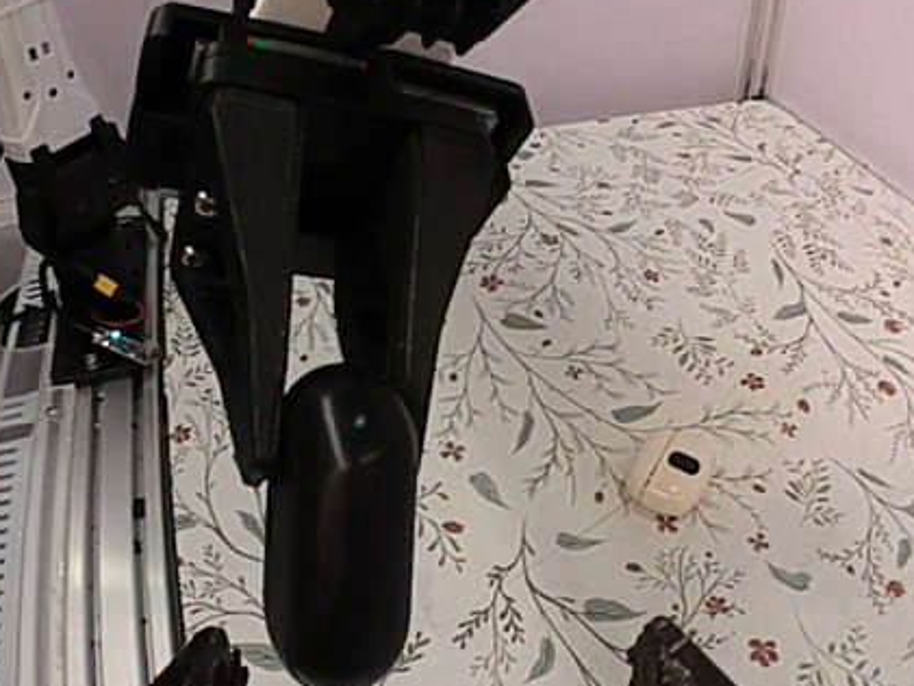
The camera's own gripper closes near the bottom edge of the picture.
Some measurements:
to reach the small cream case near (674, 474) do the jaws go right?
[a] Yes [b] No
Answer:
a
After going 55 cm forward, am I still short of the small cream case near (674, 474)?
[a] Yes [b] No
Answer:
b
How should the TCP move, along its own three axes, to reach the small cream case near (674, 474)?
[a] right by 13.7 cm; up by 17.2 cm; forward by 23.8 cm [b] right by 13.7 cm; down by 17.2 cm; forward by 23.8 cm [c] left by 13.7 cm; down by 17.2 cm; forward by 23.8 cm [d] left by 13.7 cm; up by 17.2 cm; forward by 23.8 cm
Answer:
b
